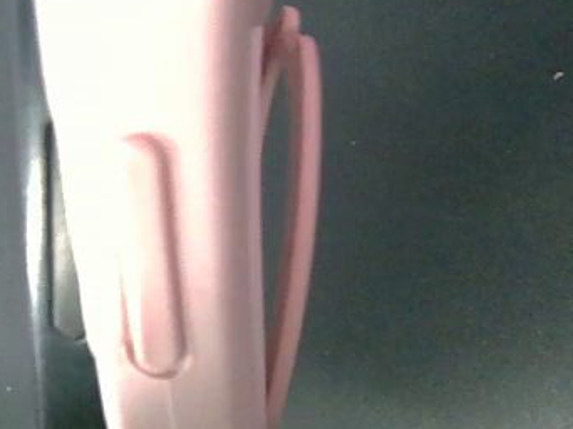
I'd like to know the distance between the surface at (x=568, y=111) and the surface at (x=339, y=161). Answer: The distance is about 6.6cm.
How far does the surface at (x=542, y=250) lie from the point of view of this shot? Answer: Its depth is about 17.1cm.
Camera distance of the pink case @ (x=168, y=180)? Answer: Depth: 4.5cm.
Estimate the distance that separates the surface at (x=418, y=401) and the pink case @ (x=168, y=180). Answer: Around 17.1cm.
